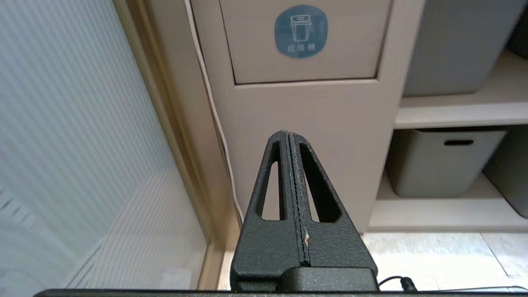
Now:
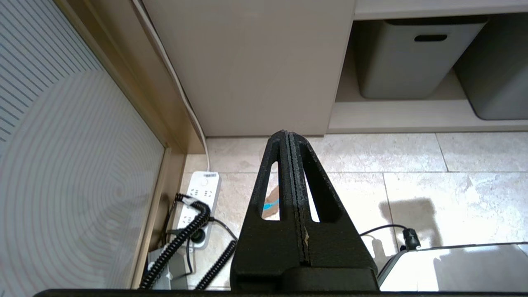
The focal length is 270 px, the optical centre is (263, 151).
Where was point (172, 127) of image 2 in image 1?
[217, 222]
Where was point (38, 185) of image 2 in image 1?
[118, 275]
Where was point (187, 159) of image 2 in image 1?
[225, 257]
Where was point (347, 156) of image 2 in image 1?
[391, 255]
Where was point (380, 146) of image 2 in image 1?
[424, 245]
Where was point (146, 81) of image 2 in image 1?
[206, 178]
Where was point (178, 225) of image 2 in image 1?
out of view
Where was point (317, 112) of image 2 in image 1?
[359, 209]
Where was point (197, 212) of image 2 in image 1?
out of view
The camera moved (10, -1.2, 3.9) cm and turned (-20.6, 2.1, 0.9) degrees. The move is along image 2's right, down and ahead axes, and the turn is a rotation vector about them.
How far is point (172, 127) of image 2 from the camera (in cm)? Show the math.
In image 1: (217, 222)
Lens distortion: small
Corrected for the turn = (217, 222) rotated by (20.6, -2.1, -0.9) degrees = (208, 124)
Parallax in x = 208 - 172 = 36 px
Pixels from centre = 208 - 263 = -55 px
Depth = (focal length * move right - pixels from centre * move ahead) / parallax = (270 * 10 - (-55) * 3.9) / 36 = (2700 - (-214.5)) / 36 = 2914.5 / 36 = 81.0 cm
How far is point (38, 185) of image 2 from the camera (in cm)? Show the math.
In image 1: (118, 275)
Lens distortion: small
Corrected for the turn = (118, 275) rotated by (20.6, -2.1, -0.9) degrees = (120, 174)
Parallax in x = 120 - 38 = 82 px
Pixels from centre = 120 - 263 = -143 px
Depth = (focal length * move right - pixels from centre * move ahead) / parallax = (270 * 10 - (-143) * 3.9) / 82 = (2700 - (-557.7)) / 82 = 3257.7 / 82 = 39.7 cm
